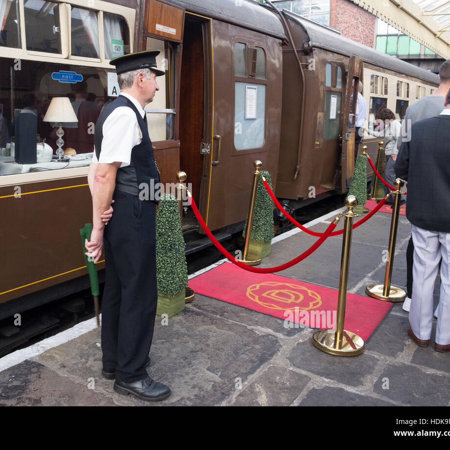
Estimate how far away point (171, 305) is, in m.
4.32
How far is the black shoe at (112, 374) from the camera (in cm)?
328.3
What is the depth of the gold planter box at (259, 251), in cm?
603.1
